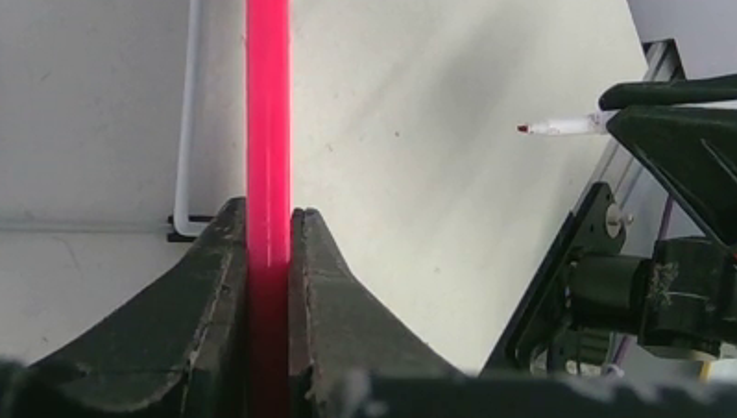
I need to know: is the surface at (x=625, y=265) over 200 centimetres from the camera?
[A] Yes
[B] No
B
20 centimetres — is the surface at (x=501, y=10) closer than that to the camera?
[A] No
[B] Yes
A
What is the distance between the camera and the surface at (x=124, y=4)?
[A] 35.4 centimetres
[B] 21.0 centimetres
A
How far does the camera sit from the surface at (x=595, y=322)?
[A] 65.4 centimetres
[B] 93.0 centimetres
A
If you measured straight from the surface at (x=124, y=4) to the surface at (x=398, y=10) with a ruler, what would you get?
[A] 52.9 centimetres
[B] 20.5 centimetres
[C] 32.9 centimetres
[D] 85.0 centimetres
B
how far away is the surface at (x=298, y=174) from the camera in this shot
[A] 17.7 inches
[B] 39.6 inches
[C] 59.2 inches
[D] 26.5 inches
A
